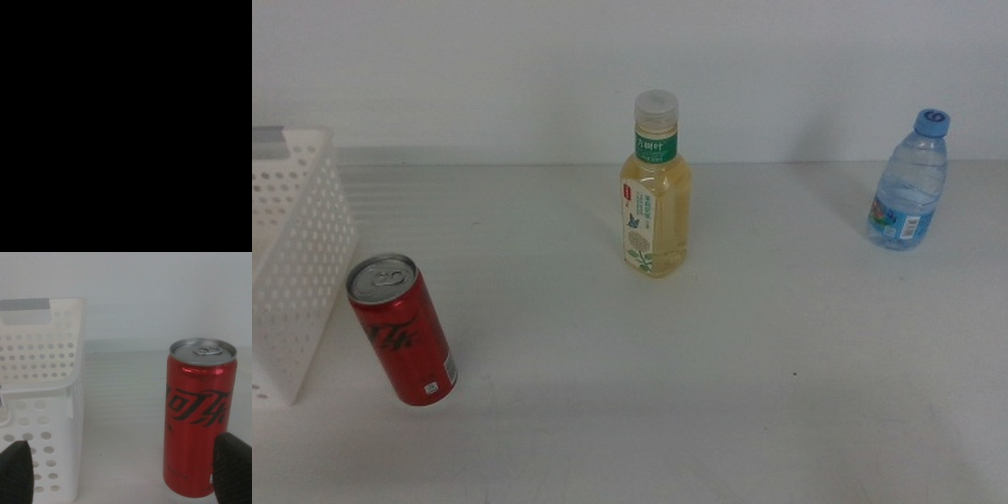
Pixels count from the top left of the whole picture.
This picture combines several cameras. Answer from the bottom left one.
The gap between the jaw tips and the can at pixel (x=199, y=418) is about 14.9 centimetres.
